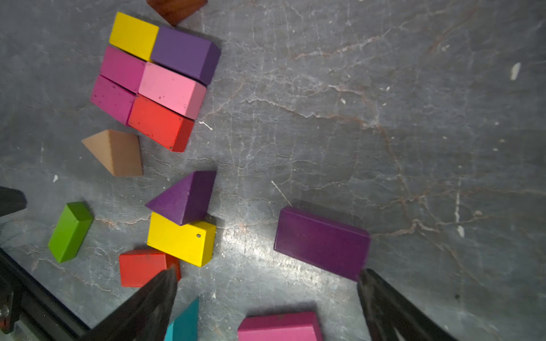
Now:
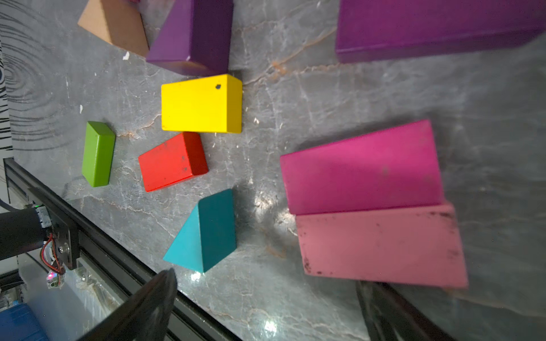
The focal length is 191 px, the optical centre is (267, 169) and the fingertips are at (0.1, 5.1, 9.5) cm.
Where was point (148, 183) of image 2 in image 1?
[126, 280]
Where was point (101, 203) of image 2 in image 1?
[62, 272]
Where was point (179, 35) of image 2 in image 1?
[177, 210]
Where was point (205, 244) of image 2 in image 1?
out of view
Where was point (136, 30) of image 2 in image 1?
[133, 154]
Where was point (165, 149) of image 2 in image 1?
[147, 259]
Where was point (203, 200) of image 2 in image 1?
[178, 319]
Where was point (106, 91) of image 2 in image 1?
[90, 177]
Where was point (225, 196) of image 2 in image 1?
[193, 306]
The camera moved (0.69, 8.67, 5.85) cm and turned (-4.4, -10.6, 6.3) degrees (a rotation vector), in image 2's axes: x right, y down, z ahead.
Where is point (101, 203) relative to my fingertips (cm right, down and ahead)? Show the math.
Match in image 1: (62, 272)
Lens distortion: small, but non-square pixels can throw off triangulation
Depth by eye ≈ 23.3 cm
Right of the camera ≈ -20.2 cm
Down from the camera ≈ 3.9 cm
Offset = (right, down, depth) - fingertips = (-20.2, 3.9, 23.3) - (0.1, 5.1, 9.5) = (-20.3, -1.2, 13.8) cm
Between the fingers? no
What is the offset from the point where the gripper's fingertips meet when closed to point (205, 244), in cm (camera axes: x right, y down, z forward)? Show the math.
Match in image 1: out of view, so can't triangulate
Depth by eye ≈ 11.1 cm
Right of the camera ≈ -3.6 cm
Down from the camera ≈ 4.1 cm
Offset = (right, down, depth) - fingertips = (-3.6, 4.1, 11.1) - (0.1, 5.1, 9.5) = (-3.7, -1.0, 1.6) cm
Between the fingers? no
